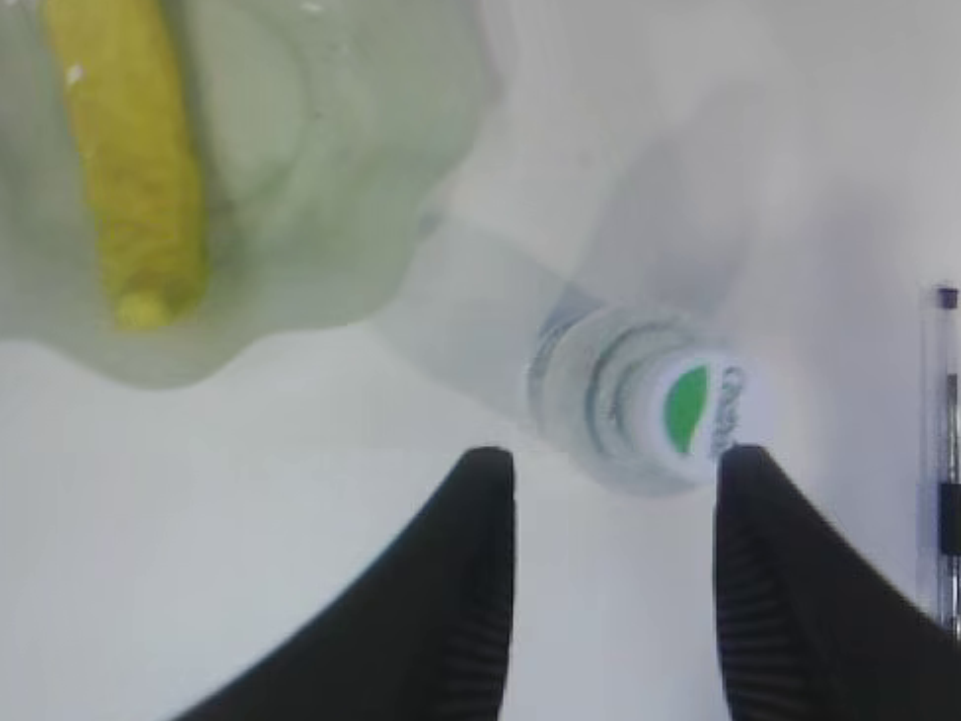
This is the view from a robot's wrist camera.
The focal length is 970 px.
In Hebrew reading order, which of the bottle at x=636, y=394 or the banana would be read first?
the bottle

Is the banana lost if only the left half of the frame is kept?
no

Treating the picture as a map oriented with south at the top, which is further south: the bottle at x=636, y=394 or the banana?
the banana

